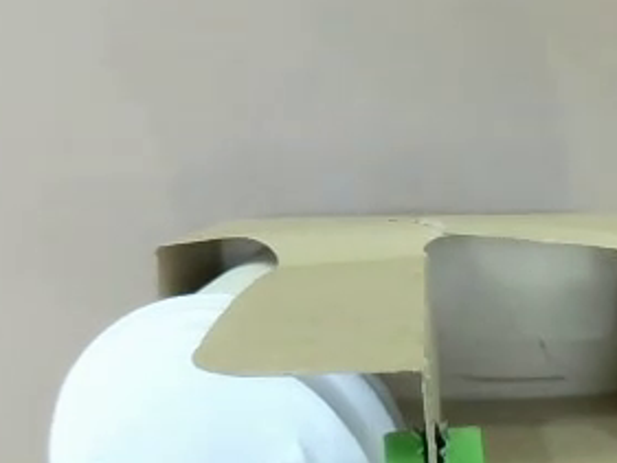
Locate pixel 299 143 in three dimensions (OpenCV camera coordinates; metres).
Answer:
(-0.005, -0.045, 0.407)

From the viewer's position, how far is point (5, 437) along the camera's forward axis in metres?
0.428

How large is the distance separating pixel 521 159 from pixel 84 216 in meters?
0.232

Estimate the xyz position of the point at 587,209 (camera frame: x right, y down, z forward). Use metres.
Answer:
(0.142, -0.012, 0.391)

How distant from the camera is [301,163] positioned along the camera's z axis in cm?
40.7

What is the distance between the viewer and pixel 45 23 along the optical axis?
42.3cm

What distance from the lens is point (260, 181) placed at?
409 millimetres

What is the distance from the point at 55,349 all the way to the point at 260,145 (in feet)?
0.520

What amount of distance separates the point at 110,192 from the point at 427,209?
167mm

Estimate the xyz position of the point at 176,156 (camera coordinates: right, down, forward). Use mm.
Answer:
(-69, -39, 415)

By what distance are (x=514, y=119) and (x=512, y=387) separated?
13.8 cm

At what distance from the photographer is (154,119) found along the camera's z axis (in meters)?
0.416

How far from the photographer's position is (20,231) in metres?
0.425

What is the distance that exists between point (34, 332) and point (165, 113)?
5.54 inches

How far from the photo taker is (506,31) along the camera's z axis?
1.296 ft

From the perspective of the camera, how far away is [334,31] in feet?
1.328

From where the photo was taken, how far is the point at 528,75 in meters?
0.394

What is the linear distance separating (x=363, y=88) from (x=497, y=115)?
0.228 feet
